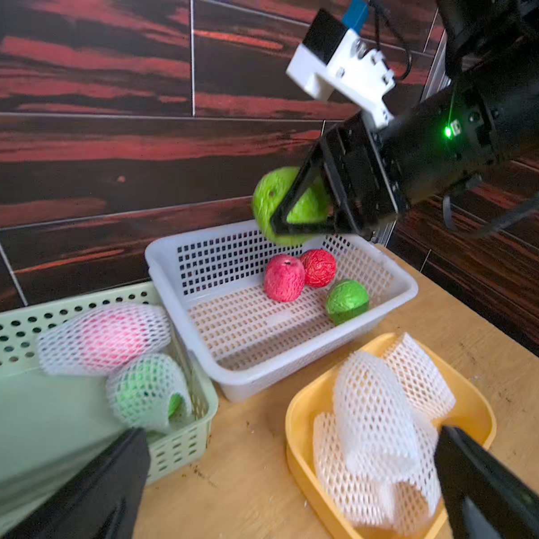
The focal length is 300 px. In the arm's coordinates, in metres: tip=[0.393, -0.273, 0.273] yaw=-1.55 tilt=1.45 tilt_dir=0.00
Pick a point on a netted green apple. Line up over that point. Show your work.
Netted green apple: pixel (143, 392)
Going straight down, the gripper lands: below the image
Offset right in the image ~ -0.114 m
Offset up in the image ~ 0.137 m
Image right, in the arm's axes = (cos(yaw), sin(yaw)) = (cos(-1.55), sin(-1.55)) = (0.021, -1.000)
Image up, in the arm's axes = (-sin(yaw), cos(yaw)) = (1.000, 0.021)
Move = offset right * image right + offset up * image up = -0.114 * (0.021, -1.000) + 0.137 * (1.000, 0.021) = (0.135, 0.117) m
Target = tip + move = (0.393, -0.273) + (0.135, 0.117) = (0.528, -0.156) m
Distance to move = sqrt(0.135**2 + 0.117**2) = 0.179 m
Lined up already (within 0.02 m)? 0.179 >= 0.02, so no
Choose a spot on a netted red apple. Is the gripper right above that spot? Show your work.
Netted red apple: pixel (105, 338)
Going straight down, the gripper lands: below the image
Offset right in the image ~ -0.173 m
Offset up in the image ~ 0.188 m
Image right, in the arm's axes = (cos(yaw), sin(yaw)) = (cos(-1.55), sin(-1.55)) = (0.021, -1.000)
Image up, in the arm's axes = (-sin(yaw), cos(yaw)) = (1.000, 0.021)
Move = offset right * image right + offset up * image up = -0.173 * (0.021, -1.000) + 0.188 * (1.000, 0.021) = (0.184, 0.177) m
Target = tip + move = (0.393, -0.273) + (0.184, 0.177) = (0.577, -0.096) m
Distance to move = sqrt(0.184**2 + 0.177**2) = 0.255 m
Lined up (within 0.02 m)? 0.255 >= 0.02, so no
